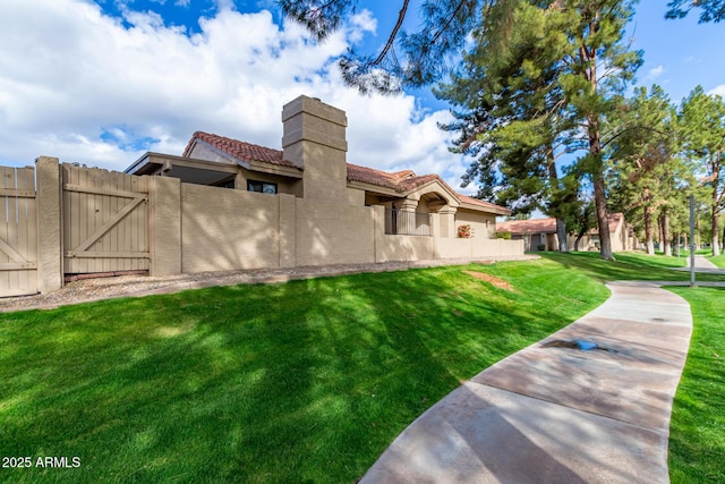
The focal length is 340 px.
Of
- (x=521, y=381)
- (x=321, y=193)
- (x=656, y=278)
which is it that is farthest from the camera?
(x=656, y=278)

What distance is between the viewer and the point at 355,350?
474 centimetres

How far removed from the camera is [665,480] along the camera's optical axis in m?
2.42

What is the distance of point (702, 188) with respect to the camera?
1287 inches

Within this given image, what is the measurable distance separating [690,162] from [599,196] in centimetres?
1589

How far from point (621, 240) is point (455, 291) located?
1999 inches

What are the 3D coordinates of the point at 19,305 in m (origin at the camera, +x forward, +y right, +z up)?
(4.94, -4.94, -0.91)

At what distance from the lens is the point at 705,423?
10.5ft

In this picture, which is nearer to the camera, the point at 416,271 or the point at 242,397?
the point at 242,397

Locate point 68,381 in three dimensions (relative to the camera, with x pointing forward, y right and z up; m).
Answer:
(3.40, -2.91, -1.38)

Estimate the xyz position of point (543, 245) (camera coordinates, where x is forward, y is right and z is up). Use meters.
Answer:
(40.00, 21.09, -0.40)

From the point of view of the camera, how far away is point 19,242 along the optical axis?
18.9ft

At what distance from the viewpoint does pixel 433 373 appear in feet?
14.3

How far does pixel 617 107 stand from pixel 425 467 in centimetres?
2421

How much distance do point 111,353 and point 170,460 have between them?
6.80 feet

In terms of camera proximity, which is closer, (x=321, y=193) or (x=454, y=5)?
(x=454, y=5)

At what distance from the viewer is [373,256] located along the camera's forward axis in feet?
39.4

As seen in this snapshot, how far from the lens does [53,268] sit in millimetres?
6008

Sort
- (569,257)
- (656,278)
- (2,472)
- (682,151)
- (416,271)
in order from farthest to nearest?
(682,151) → (569,257) → (656,278) → (416,271) → (2,472)

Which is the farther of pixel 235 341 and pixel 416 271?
pixel 416 271

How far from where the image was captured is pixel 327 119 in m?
12.4

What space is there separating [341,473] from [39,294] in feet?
21.0

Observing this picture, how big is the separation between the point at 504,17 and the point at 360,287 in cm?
598
